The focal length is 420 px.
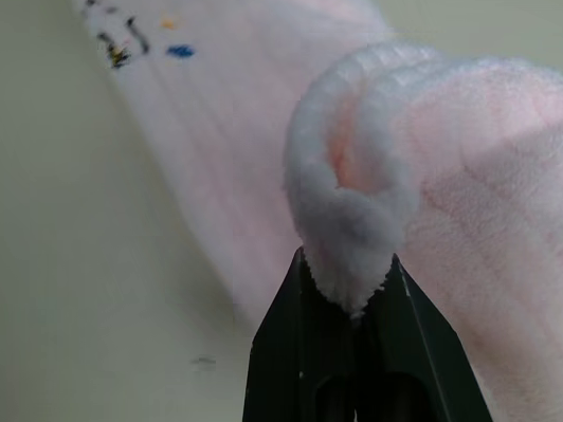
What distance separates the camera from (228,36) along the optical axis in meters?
0.174

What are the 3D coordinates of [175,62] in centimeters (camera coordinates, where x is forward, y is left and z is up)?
(16.8, 4.2, 5.9)

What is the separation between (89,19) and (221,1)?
57 millimetres

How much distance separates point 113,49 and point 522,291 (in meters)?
0.169

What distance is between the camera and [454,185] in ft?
0.327

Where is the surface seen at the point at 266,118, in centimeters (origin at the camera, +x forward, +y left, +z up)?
(14.1, 0.5, 3.1)

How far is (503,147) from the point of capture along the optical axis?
0.337 ft

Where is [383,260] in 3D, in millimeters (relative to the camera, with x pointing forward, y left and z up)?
(66, -16, -8)

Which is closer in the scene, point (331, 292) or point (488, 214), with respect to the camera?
point (331, 292)

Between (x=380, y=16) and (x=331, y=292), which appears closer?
(x=331, y=292)

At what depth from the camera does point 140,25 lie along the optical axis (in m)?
0.178

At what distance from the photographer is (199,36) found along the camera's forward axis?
0.174 m

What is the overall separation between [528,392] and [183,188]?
0.113 metres

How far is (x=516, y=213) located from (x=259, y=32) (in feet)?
0.410

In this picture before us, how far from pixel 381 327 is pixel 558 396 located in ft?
0.178

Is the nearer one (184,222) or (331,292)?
(331,292)

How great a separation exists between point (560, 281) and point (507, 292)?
0.041ft

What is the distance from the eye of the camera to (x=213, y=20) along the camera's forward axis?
0.583 ft

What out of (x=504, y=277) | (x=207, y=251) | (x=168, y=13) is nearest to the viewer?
(x=504, y=277)

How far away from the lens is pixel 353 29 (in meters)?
0.177

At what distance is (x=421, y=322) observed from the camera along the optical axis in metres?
0.063

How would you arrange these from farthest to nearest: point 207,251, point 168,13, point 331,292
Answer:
point 168,13 → point 207,251 → point 331,292

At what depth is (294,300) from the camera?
0.213 feet
